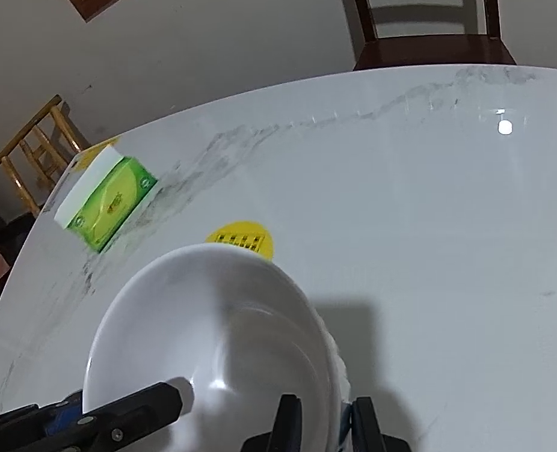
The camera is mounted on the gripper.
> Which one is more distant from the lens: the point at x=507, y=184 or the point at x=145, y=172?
the point at x=145, y=172
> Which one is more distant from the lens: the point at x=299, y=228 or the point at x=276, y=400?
the point at x=299, y=228
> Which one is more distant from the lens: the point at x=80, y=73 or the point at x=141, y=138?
the point at x=80, y=73
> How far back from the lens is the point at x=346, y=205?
approx. 35.2 cm
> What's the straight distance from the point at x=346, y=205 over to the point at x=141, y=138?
approx. 48.2 cm
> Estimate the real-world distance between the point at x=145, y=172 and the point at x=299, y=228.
approx. 27.3 cm
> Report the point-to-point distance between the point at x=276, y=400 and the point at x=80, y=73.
approx. 151.7 cm
